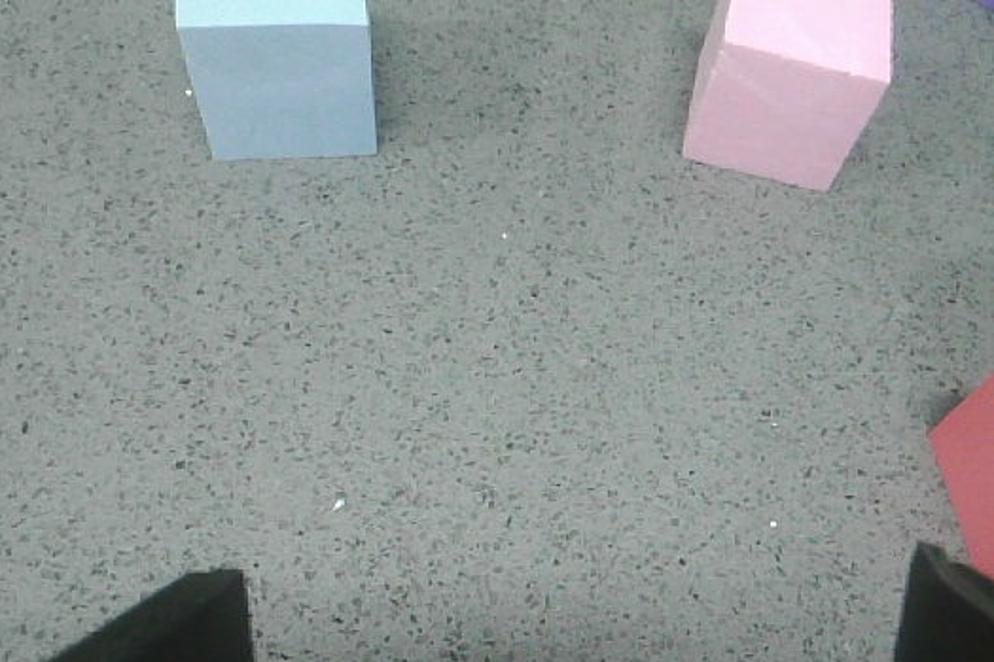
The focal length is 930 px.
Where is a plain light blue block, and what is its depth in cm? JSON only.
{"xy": [279, 67], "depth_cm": 31.6}
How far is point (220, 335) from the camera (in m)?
0.315
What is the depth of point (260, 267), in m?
0.329
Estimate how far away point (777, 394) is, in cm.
33.5
